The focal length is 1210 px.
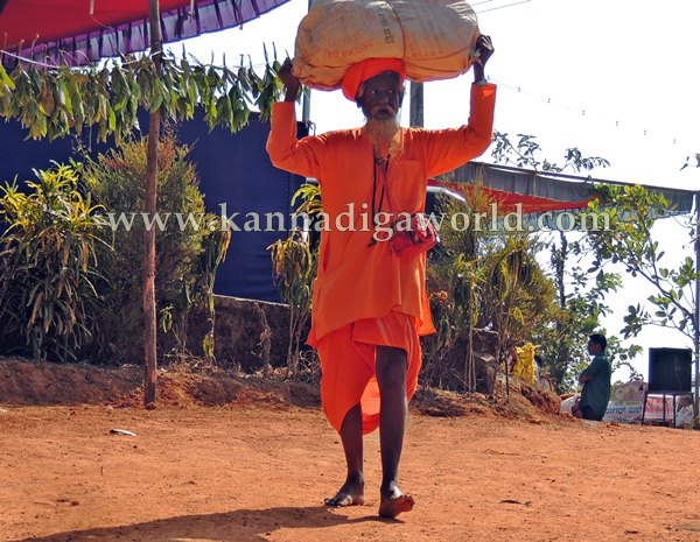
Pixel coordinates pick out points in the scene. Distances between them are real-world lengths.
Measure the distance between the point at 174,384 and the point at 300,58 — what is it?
4.90 meters

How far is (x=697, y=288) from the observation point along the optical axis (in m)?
16.1

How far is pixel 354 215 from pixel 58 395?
472cm

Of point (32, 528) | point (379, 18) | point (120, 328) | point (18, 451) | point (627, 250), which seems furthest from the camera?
point (627, 250)

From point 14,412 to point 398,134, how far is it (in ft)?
14.4

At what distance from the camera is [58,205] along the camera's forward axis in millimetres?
10125

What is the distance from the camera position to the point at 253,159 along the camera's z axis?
12.4m

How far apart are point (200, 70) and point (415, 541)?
5.43 metres

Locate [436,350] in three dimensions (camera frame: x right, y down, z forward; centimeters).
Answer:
(82, 75, 1139)

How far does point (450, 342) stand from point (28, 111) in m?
5.42

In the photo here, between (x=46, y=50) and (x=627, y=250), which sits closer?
(x=46, y=50)

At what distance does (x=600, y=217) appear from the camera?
15.6m

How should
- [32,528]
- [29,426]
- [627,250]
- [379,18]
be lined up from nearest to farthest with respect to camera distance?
[32,528], [379,18], [29,426], [627,250]

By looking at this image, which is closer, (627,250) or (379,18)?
(379,18)

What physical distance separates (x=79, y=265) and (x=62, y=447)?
3.46 meters

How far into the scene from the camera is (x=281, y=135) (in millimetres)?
5586

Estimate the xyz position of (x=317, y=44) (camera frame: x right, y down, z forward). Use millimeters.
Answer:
(-148, -1045, 5590)

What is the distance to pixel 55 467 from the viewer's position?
605 cm

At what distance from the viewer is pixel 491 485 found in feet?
20.6

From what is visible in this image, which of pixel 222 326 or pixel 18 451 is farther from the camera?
pixel 222 326

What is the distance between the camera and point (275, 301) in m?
12.5

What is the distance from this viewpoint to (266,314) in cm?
1162

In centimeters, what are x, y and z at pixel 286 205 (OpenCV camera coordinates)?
(-66, -67, 1249)
